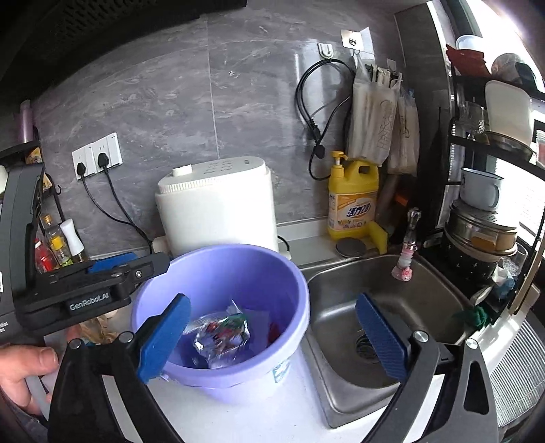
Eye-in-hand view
In this photo, of the spot at x=424, y=268 and the spot at x=408, y=249, the one closer to the camera is the spot at x=408, y=249.
Between the spot at x=408, y=249 and the spot at x=411, y=180, the distance is 26.1 cm.
The spot at x=342, y=382 has a depth from the camera of 23.7 cm.
